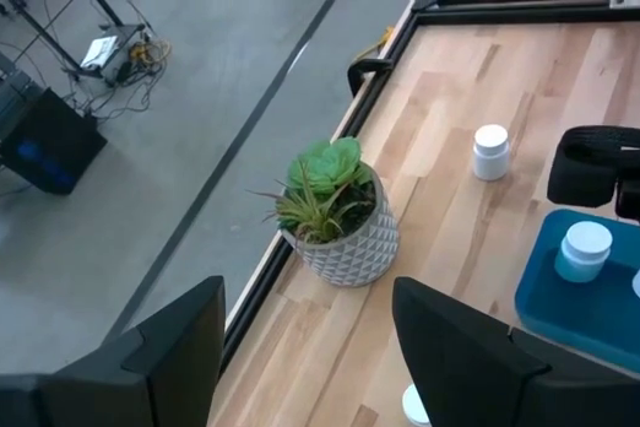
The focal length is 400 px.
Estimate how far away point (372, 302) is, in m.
0.519
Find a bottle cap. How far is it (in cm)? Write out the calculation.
Pixel: (587, 237)
Opposite edges: (582, 260), (593, 222)
Apparent size = √((593 − 582)² + (260 − 222)²) = 40 px
True size ≈ 3.9 cm
Depth = focal length × true size ÷ apparent size = 400 × 3.9 ÷ 40 = 39.0 cm
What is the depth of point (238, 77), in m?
2.440
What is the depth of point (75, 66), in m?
3.005
